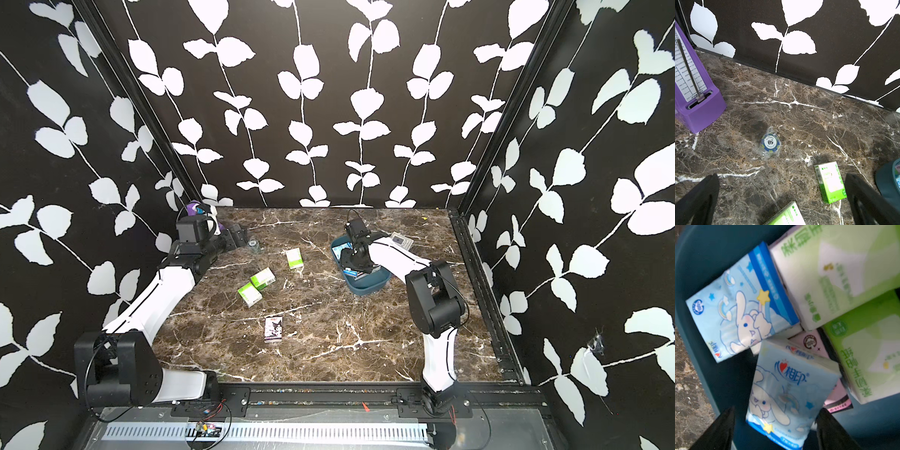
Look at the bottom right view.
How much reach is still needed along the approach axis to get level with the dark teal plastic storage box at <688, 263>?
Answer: 3.9 cm.
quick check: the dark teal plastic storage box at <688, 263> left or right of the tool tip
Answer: Left.
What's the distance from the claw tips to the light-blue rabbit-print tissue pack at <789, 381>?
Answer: 3.0 cm.
